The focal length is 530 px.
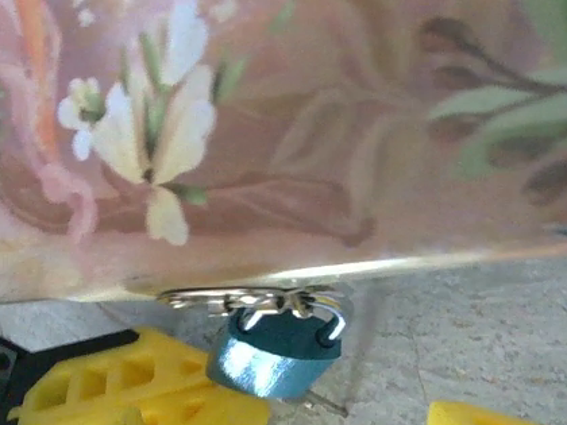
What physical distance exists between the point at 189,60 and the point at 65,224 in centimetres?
3.8

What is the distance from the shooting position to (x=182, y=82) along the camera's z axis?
7.2cm

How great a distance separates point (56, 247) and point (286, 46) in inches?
2.18

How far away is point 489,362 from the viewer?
0.429 ft

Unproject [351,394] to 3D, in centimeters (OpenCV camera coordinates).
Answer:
(2.0, 5.4, 15.5)

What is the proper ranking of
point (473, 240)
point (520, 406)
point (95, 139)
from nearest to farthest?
point (473, 240), point (95, 139), point (520, 406)

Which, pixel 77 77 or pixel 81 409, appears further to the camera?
pixel 81 409

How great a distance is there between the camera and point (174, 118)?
0.241 feet

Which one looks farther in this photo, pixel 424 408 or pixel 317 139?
pixel 424 408

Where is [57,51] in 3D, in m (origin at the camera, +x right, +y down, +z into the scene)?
(-0.037, -0.026, 0.086)

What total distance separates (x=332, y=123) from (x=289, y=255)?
0.02 m

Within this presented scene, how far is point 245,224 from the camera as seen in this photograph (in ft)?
0.23

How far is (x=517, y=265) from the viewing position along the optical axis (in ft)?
0.41

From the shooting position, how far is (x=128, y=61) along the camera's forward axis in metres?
0.08

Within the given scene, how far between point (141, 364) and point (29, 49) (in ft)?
0.29

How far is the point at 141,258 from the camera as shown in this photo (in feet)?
0.26

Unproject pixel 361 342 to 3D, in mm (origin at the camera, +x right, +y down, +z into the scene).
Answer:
(23, 38, 152)

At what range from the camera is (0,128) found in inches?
3.83

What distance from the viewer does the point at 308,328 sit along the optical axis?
12.0 centimetres

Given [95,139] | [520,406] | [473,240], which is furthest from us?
[520,406]

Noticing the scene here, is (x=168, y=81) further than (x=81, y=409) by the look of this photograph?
No

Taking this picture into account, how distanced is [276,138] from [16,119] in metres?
0.06
